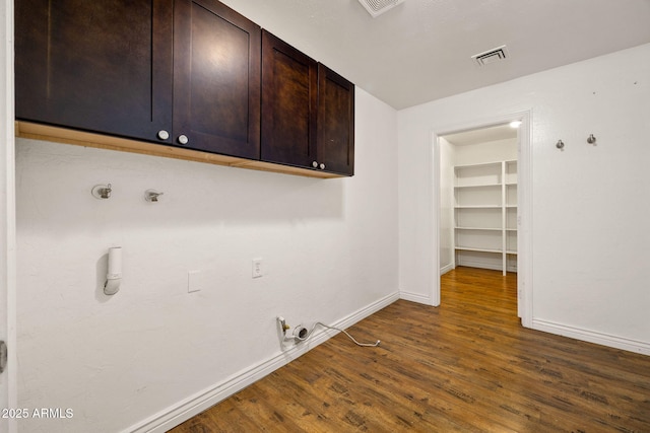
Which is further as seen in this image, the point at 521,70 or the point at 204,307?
the point at 521,70

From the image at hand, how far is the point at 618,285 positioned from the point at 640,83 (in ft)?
5.55

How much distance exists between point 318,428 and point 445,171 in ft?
15.5

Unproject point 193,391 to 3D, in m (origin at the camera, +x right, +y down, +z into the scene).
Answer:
(-0.78, 1.04, 1.58)

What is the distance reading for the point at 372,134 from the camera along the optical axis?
10.2 ft

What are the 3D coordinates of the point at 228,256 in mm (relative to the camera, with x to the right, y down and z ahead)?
(-636, 260, 1757)

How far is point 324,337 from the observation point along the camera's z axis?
2438 mm

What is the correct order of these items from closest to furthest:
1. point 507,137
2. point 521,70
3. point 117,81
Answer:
1. point 117,81
2. point 521,70
3. point 507,137

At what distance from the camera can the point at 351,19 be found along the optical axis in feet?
6.04

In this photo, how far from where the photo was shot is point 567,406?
5.30 feet

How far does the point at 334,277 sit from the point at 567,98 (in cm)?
274

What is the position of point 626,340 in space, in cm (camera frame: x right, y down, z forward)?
(253, 104, 225)

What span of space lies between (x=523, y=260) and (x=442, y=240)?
221 cm

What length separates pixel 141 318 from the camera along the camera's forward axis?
4.53 ft

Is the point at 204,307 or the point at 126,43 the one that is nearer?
the point at 126,43

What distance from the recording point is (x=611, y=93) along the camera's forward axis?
2.31 m

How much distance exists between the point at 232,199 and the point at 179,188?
1.09ft

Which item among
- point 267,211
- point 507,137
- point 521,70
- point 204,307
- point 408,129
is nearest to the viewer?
point 204,307

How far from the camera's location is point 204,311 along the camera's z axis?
1.63 meters

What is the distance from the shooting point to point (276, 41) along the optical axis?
1.67 metres

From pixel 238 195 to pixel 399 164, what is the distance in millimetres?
2447

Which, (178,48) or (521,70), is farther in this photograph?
(521,70)

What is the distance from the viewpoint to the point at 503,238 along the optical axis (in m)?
4.91
